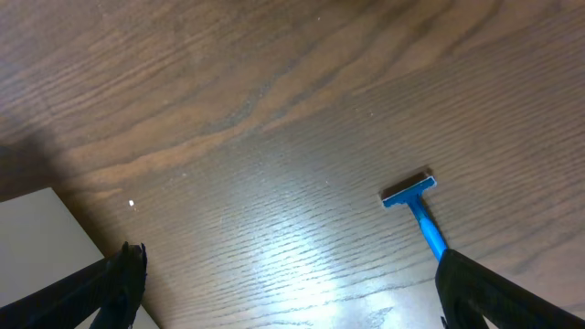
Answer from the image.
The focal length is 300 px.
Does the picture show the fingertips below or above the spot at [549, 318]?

above

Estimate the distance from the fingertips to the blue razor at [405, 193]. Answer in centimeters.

16.0 cm

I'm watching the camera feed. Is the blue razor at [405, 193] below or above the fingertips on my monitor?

above

